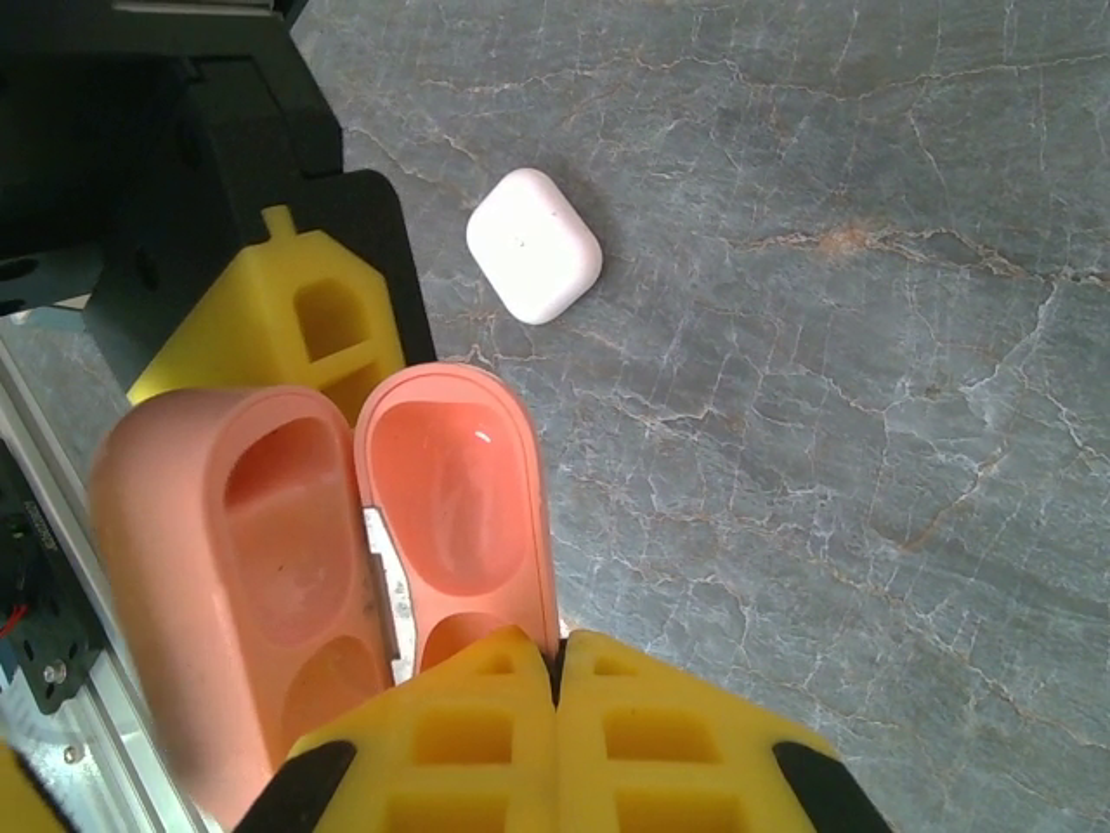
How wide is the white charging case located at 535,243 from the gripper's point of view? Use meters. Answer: My estimate is 0.044 m.
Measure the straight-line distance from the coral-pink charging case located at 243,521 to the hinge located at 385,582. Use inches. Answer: Looks like 0.8 in.
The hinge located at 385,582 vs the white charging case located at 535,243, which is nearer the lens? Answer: the hinge
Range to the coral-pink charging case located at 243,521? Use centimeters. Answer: Maybe 7.3 cm.
